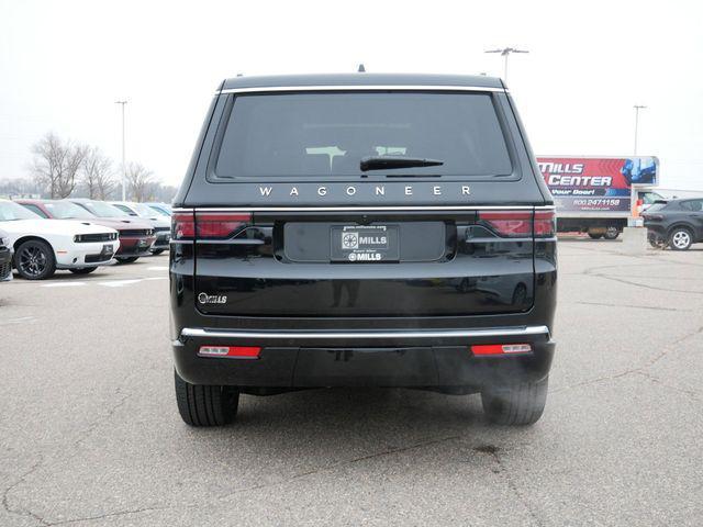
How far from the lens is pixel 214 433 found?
411 cm

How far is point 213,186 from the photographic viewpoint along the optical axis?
3.42 m

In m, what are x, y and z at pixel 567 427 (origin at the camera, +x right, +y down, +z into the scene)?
(1.25, 0.95, 4.21)

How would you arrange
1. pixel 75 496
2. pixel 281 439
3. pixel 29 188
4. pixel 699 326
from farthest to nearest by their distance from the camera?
1. pixel 29 188
2. pixel 699 326
3. pixel 281 439
4. pixel 75 496

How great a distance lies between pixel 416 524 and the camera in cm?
290

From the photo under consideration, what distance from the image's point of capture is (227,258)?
3.37 metres

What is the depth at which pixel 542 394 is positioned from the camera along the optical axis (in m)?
3.95

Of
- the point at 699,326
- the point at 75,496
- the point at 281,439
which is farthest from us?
the point at 699,326

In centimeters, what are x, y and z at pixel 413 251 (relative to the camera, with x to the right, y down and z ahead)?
(29, -5, 334)

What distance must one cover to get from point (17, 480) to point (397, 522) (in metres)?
1.82

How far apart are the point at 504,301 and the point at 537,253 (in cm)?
29

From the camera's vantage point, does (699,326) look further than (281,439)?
Yes

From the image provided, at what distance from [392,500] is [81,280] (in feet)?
36.8

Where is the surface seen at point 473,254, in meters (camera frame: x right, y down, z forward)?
(0.57, -0.04, 3.35)

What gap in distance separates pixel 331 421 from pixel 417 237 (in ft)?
4.99

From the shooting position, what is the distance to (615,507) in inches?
121

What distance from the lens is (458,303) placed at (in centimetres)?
332

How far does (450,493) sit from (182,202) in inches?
71.2

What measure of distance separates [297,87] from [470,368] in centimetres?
160

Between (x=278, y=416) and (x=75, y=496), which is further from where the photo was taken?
(x=278, y=416)

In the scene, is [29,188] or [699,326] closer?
[699,326]

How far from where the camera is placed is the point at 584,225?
104ft

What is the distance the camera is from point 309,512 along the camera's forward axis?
9.89 ft
